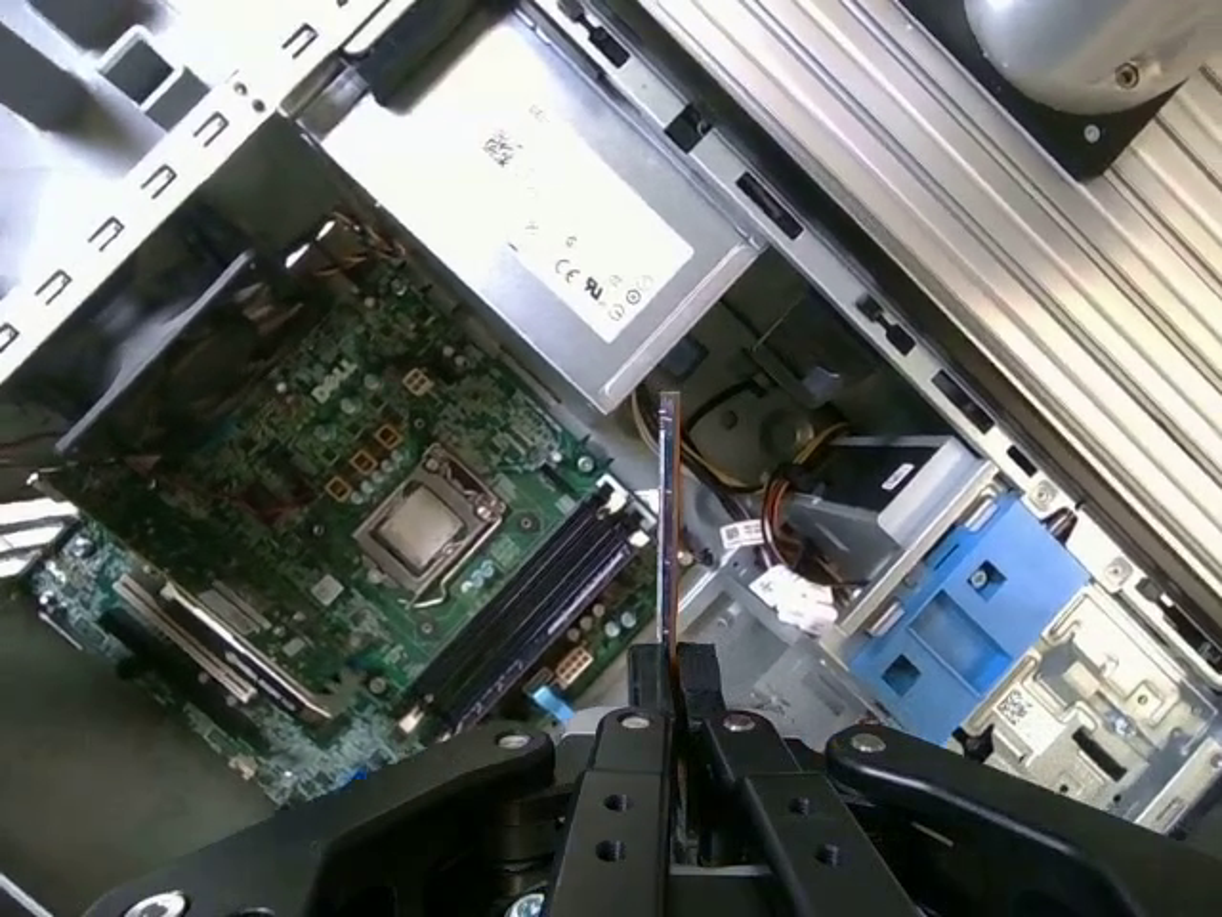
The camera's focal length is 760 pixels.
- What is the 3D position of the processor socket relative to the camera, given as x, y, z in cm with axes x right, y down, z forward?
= (-8.6, 2.3, 38.6)
